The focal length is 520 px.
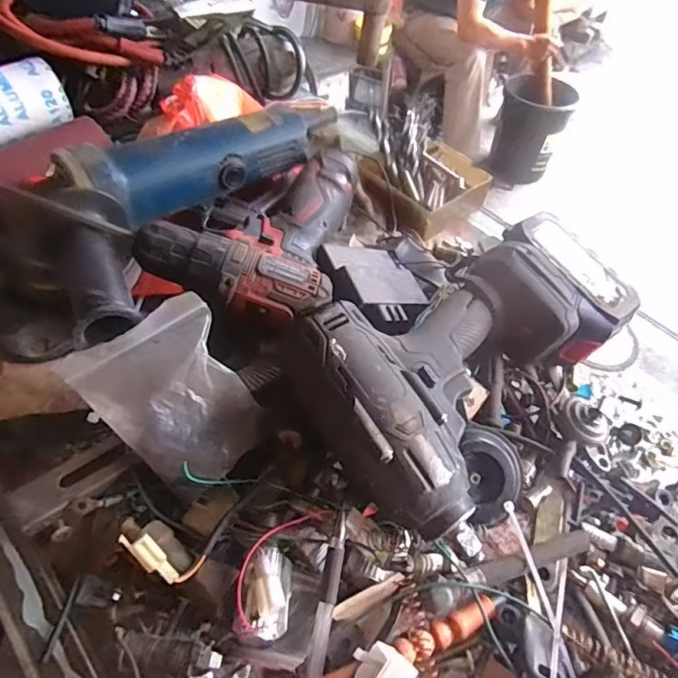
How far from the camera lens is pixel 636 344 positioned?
470 mm

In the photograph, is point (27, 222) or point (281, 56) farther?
point (281, 56)

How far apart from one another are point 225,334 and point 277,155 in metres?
0.185

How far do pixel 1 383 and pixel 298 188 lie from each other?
0.275 m

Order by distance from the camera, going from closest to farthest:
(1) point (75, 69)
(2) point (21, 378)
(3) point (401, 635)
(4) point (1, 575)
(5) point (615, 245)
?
(3) point (401, 635), (4) point (1, 575), (2) point (21, 378), (1) point (75, 69), (5) point (615, 245)

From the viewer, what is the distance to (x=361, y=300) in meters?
0.385

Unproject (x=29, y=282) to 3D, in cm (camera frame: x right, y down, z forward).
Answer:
(-24.7, -4.5, 41.6)

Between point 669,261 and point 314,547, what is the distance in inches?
93.23

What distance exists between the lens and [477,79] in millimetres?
2023

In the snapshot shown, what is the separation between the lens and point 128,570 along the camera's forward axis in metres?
0.328

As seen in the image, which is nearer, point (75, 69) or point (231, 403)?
point (231, 403)

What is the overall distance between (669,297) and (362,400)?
218.9 cm

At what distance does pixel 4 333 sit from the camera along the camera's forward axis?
408mm

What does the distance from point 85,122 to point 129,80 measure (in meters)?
0.101

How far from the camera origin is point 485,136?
2437 millimetres

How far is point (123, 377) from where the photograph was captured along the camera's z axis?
0.334 m

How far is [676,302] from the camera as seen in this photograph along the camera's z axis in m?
2.045

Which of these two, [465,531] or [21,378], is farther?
[21,378]

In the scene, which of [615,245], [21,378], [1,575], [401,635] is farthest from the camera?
[615,245]

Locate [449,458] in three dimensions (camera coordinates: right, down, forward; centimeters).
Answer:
(6.4, 7.0, 30.4)

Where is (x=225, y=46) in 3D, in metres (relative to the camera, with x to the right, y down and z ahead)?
(-0.131, -0.338, 0.602)

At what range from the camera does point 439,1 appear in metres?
2.071

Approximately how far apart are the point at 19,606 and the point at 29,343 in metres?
0.195
